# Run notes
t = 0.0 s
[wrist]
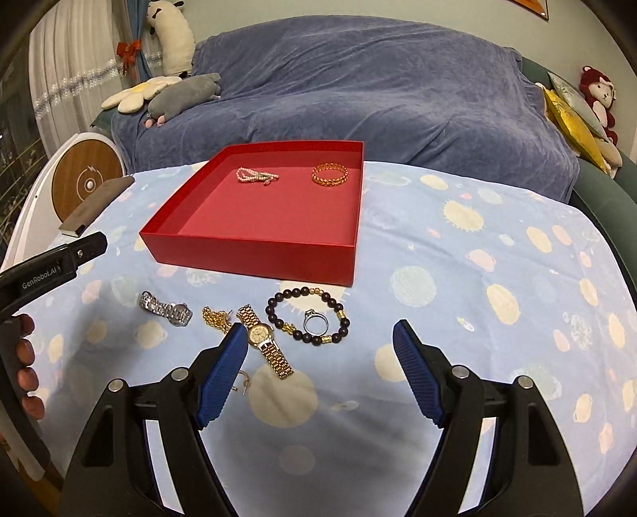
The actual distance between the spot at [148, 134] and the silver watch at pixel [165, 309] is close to 1164 millimeters.
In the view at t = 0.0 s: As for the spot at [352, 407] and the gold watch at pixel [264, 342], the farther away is the gold watch at pixel [264, 342].
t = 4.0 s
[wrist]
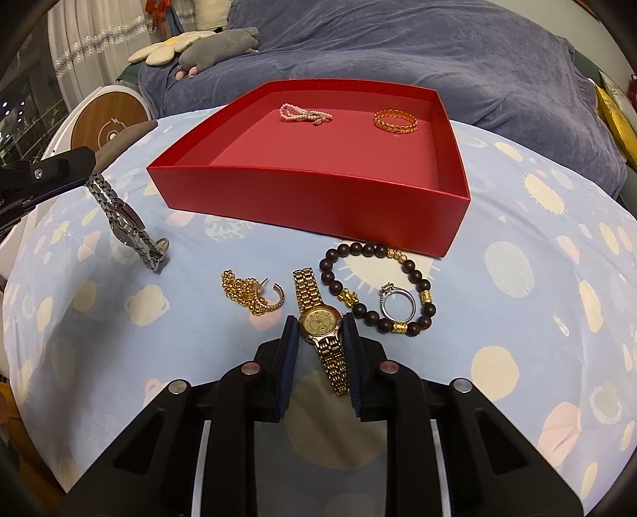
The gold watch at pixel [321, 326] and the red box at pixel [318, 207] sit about 69 millimeters from each other.
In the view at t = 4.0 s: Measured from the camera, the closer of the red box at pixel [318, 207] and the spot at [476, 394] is the spot at [476, 394].
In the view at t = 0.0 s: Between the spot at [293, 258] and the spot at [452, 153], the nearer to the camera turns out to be the spot at [293, 258].
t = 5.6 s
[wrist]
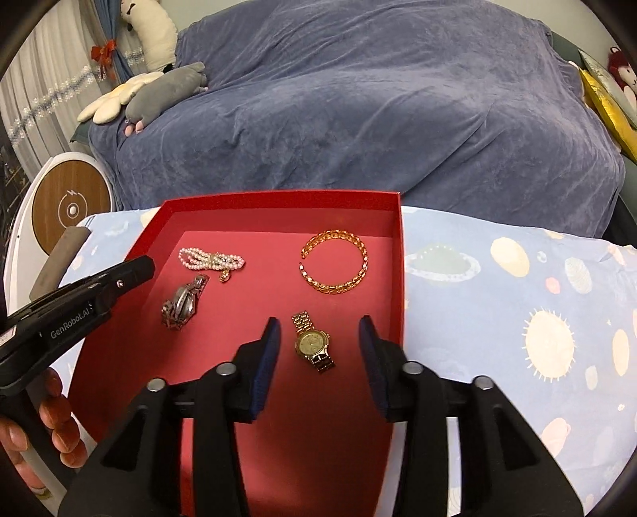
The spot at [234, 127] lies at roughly 615 millimeters from the camera.
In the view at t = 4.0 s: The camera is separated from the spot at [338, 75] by 613 millimeters.
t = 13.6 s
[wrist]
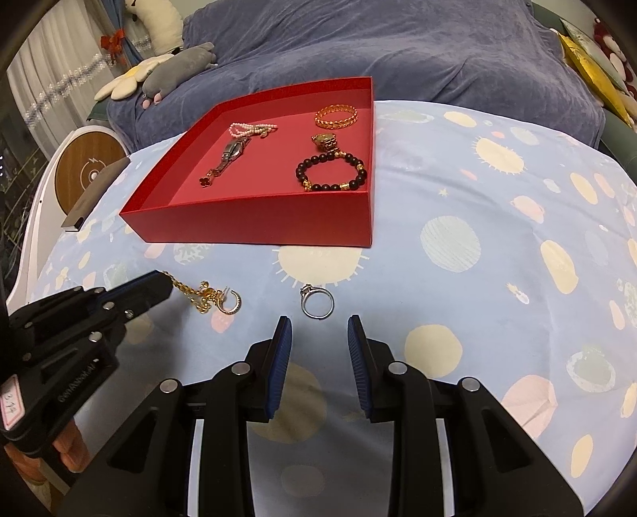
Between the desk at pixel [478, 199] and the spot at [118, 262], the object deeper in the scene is the spot at [118, 262].
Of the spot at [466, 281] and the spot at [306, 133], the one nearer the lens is the spot at [466, 281].
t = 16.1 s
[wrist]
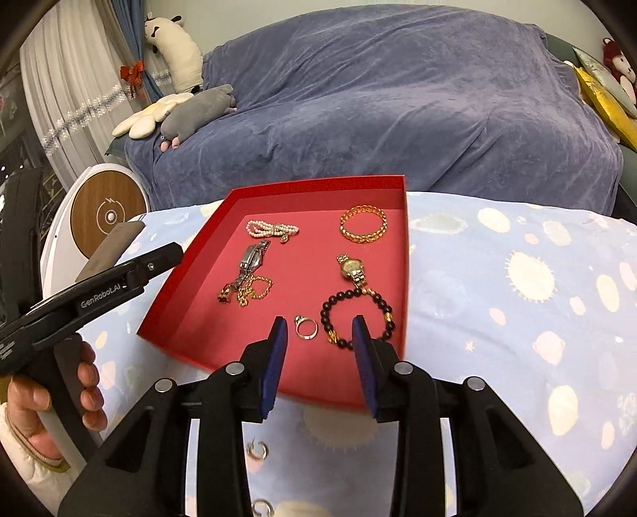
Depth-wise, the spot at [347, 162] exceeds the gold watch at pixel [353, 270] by 476 millimeters.
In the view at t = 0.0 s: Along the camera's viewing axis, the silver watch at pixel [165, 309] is 207 millimeters out.
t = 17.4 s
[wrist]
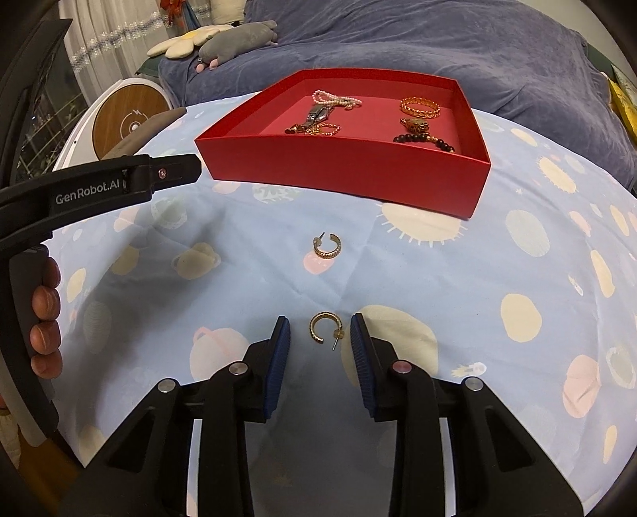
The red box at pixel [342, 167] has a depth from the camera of 163 millimeters.
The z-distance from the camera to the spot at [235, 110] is 222 millimeters.
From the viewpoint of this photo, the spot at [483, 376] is 97 millimeters away.
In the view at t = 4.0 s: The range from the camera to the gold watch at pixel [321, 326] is 117 millimeters.
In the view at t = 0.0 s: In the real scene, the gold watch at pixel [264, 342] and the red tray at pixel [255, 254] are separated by 76 millimeters, point to point.
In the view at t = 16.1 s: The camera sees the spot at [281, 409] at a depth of 168 millimeters.
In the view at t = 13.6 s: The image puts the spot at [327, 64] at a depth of 582 millimeters.
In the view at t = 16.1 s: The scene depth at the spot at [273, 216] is 342 millimeters.
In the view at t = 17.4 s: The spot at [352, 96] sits 313 millimeters from the camera.
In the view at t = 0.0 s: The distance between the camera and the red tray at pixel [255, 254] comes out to 212 millimeters.
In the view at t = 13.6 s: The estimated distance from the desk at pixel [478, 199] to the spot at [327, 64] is 695 millimeters.
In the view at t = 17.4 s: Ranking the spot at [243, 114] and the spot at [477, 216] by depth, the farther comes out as the spot at [243, 114].
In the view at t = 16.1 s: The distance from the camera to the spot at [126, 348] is 235 millimeters.
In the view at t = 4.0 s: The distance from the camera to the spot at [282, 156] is 232 millimeters.
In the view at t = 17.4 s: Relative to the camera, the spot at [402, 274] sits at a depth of 140 millimeters.
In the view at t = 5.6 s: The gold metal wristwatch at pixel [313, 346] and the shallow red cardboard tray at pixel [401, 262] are 75 millimeters apart.
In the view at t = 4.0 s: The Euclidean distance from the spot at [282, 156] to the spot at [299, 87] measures 152 millimeters.
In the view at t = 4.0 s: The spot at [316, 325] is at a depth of 118 millimeters.
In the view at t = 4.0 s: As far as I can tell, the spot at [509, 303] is 122 millimeters from the camera.
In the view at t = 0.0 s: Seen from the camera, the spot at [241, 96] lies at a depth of 1001 millimeters.
